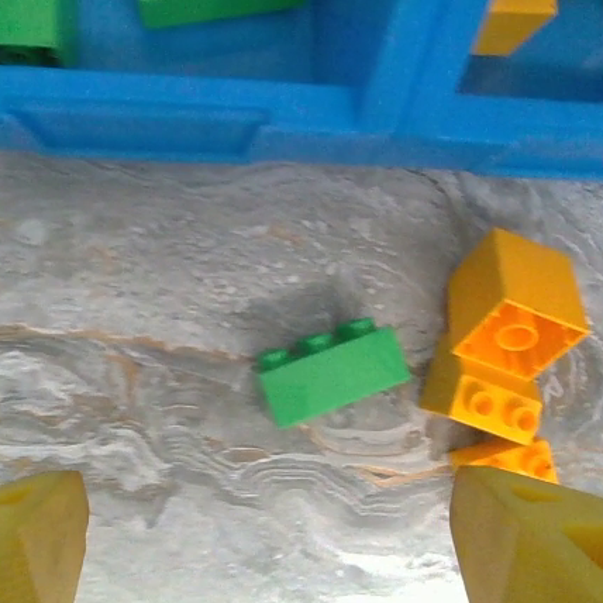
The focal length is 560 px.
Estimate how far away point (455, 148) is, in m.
0.179
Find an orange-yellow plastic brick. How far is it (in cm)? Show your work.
Pixel: (516, 312)
Edges: (450, 282), (588, 331)
Apparent size = √((588 - 450)² + (331 - 282)²) = 146 px
Physical size ≈ 5.2 cm
Depth = focal length × physical size / apparent size = 560 × 5.2 / 146 = 19.9 cm
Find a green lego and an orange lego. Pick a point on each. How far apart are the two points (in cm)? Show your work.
Green lego: pixel (334, 368), depth ≈ 18.2 cm
Orange lego: pixel (469, 392), depth ≈ 19.1 cm
Offset in the image plane ≈ 4.9 cm
Depth offset = 19.1 - 18.2 = 0.9 cm
Straight-line distance = √(offset in the image plane² + depth offset²) = √(4.9² + 0.9²) = 5.0 cm
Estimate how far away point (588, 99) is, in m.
0.236
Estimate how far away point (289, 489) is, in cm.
20.8
